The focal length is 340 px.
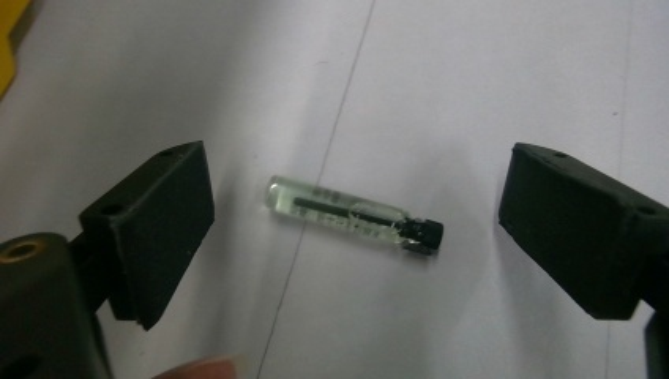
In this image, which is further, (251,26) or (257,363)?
(251,26)

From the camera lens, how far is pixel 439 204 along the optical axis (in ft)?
0.347

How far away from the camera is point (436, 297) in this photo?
0.099 metres

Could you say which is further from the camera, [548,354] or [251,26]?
[251,26]

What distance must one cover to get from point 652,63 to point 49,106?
20.8 centimetres

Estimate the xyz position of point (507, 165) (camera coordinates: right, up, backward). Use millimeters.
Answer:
(55, 8, -110)

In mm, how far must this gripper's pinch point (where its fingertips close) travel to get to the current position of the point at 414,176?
20

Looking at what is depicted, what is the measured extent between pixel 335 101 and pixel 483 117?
5.0cm

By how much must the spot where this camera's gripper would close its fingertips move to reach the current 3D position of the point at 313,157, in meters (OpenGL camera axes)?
(-0.012, 0.006, -0.001)

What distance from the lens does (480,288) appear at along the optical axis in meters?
0.099

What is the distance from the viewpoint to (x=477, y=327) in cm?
9.7

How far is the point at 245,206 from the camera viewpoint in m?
0.105

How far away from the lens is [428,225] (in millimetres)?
97

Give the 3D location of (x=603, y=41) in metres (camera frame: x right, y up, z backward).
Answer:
(0.097, 0.054, -0.123)

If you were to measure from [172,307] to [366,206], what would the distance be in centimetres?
6.2

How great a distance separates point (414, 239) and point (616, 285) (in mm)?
46

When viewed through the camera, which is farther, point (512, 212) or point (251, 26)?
point (251, 26)

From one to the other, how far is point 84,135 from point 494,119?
0.441 ft

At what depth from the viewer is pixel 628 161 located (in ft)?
0.364

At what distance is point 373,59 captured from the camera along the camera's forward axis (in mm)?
119

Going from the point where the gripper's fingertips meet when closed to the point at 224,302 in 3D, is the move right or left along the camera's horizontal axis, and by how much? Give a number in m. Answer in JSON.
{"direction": "left", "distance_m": 0.036}

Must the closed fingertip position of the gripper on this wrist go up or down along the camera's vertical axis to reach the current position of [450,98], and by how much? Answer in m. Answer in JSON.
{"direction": "up", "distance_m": 0.026}

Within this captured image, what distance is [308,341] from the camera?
9.5cm

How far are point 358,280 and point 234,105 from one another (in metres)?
0.069

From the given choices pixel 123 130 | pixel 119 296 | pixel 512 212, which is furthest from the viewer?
pixel 123 130

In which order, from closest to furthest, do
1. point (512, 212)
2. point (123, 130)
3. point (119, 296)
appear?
point (119, 296) → point (512, 212) → point (123, 130)

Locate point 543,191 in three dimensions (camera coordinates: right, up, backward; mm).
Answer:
(47, 0, -77)
